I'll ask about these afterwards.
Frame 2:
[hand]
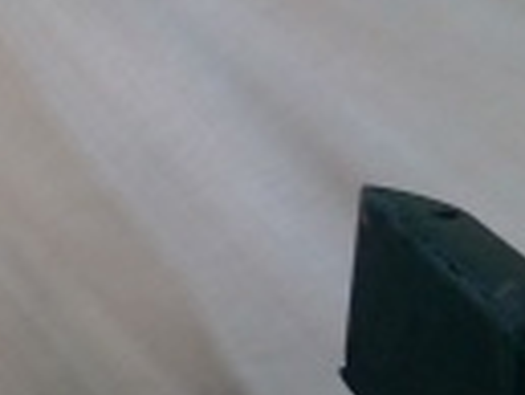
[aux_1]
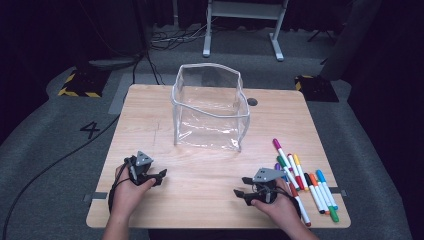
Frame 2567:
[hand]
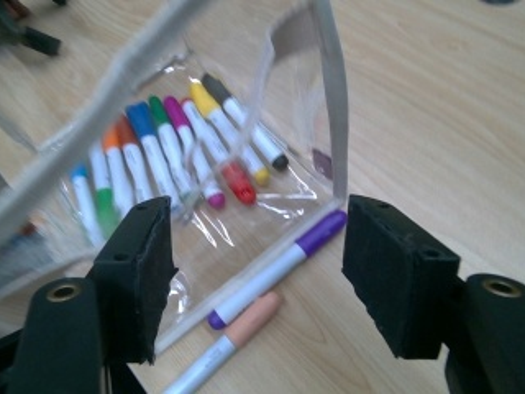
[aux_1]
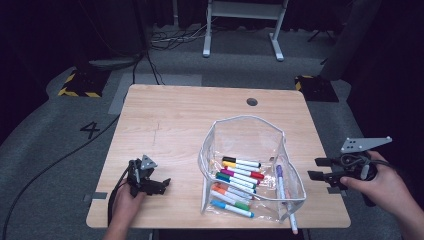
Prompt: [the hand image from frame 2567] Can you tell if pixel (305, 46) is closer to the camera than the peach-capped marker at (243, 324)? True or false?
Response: True

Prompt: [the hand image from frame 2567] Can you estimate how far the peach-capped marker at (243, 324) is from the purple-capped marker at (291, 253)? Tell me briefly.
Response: Around 6.3 centimetres, point to point.

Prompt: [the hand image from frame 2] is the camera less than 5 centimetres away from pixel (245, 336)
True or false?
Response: False

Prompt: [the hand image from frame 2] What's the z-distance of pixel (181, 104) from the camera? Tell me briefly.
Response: 15.3 centimetres or so.

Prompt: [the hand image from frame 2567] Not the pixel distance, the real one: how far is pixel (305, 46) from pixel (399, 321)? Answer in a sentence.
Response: That's roughly 13.5 centimetres.

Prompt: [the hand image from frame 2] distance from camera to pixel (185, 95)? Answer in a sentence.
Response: The camera is 15.3 centimetres from pixel (185, 95).

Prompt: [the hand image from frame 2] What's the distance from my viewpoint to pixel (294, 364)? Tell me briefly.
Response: 13.0 centimetres, roughly.

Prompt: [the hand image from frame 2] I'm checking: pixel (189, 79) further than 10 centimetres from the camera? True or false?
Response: True

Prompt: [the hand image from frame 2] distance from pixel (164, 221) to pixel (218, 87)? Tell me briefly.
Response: Just about 2.8 centimetres.

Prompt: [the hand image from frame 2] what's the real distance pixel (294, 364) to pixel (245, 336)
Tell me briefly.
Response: roughly 0.8 centimetres

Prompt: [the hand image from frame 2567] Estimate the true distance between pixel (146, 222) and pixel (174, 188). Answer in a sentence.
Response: I'd say 22.6 centimetres.

